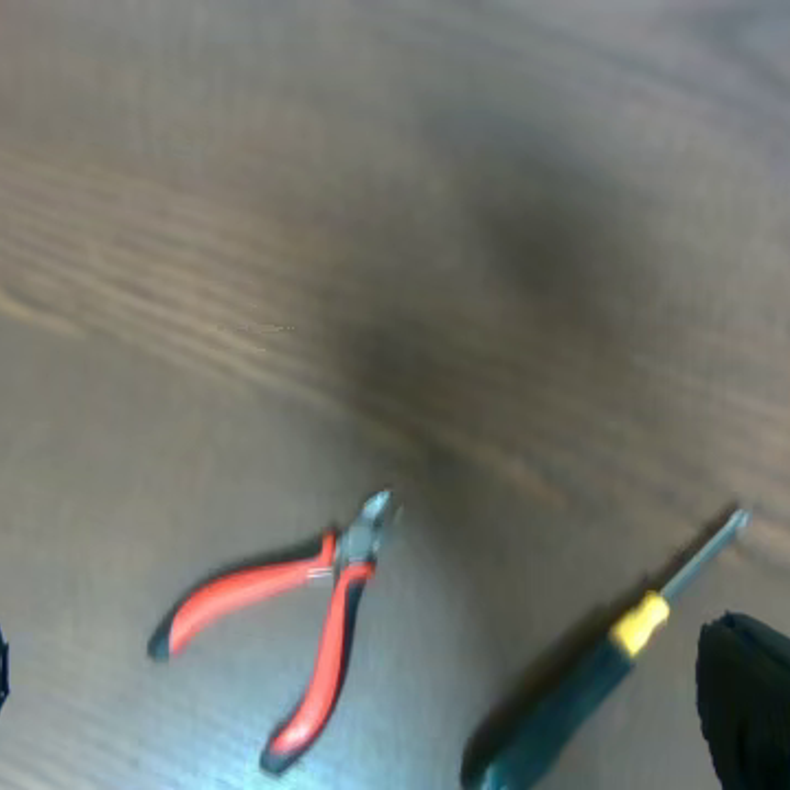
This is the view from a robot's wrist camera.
The lateral and vertical move bringing the gripper in line with the screwdriver is 6.6 centimetres right and 14.8 centimetres down.
The horizontal offset in the image from the tool tip to the pliers is 0.6 centimetres left.
